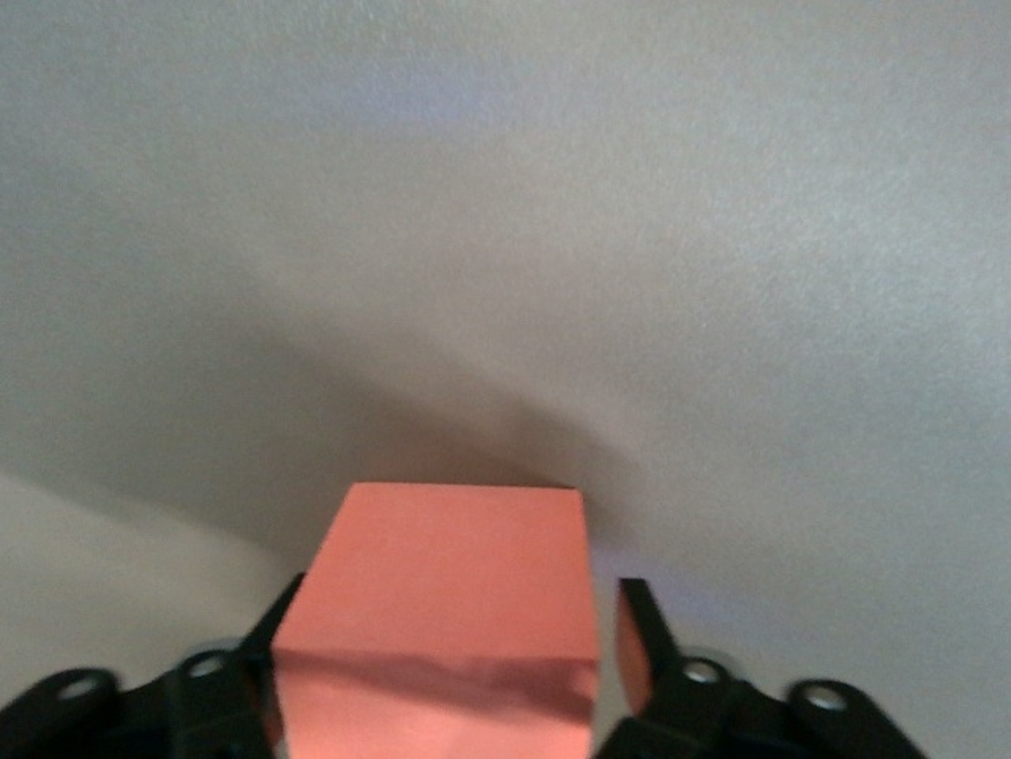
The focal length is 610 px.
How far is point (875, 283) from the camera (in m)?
0.139
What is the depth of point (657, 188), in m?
0.133
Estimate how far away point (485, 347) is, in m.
0.149
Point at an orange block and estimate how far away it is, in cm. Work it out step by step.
Position in the image: (436, 636)
Opposite edges: (285, 621), (594, 621)
Span in the image = 594 - 285 = 309 px
Actual span ≈ 5.8 cm
Depth = focal length · actual span / span in the image = 610 · 5.8 / 309 = 11.4 cm
